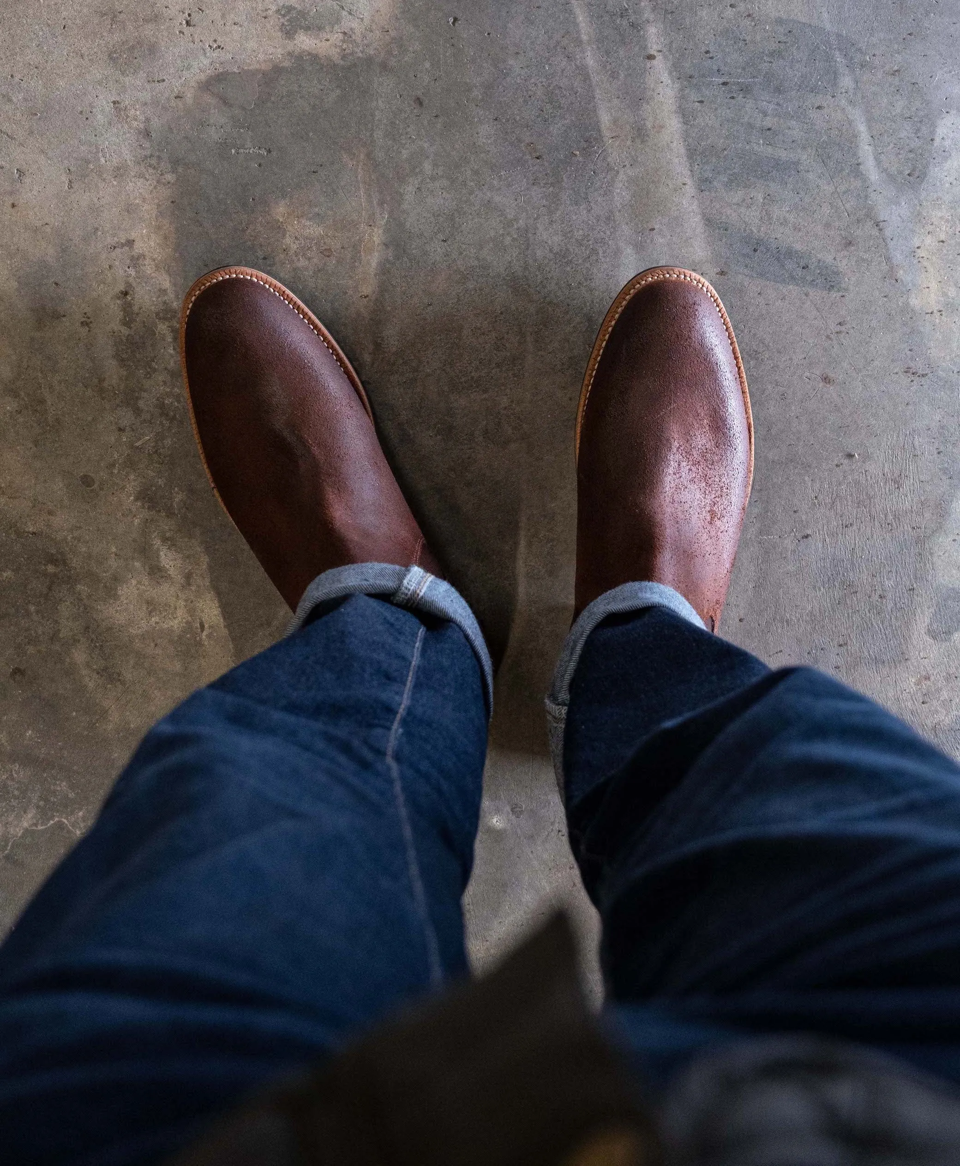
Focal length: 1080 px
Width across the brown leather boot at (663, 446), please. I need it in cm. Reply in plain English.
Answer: Around 10.5 cm, I'd say.
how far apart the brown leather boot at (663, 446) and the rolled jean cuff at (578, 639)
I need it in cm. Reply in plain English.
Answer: That's roughly 14.5 cm.
